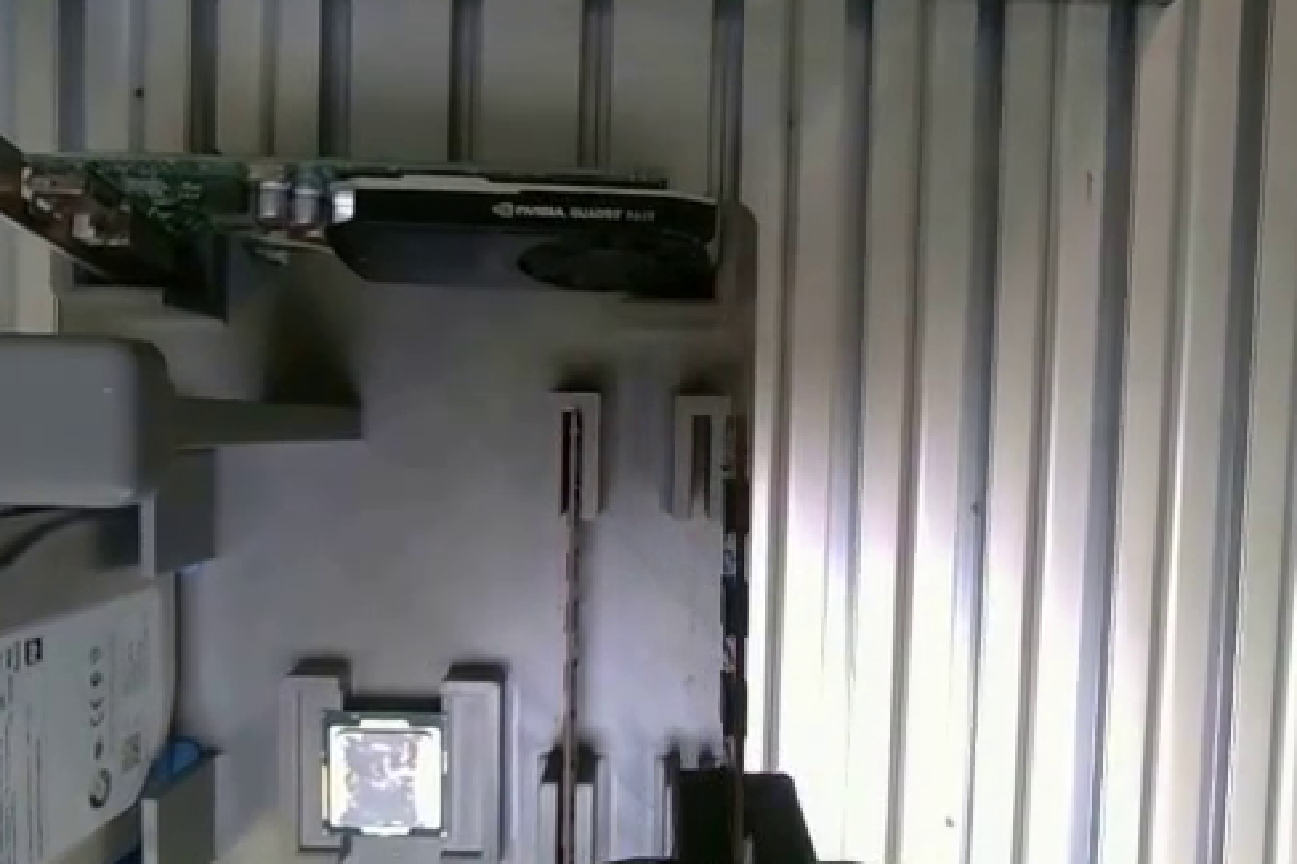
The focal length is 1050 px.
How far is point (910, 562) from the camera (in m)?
0.319
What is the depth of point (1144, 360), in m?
0.317
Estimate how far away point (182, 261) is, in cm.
28.8
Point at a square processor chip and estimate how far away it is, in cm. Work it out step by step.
Position in the image: (384, 761)
Opposite edges: (382, 836), (386, 716)
Size in pixels = √((386 − 382)² + (836 − 716)²) = 120 px
True size ≈ 3.5 cm
Depth = focal length × true size ÷ size in pixels = 1050 × 3.5 ÷ 120 = 30.6 cm
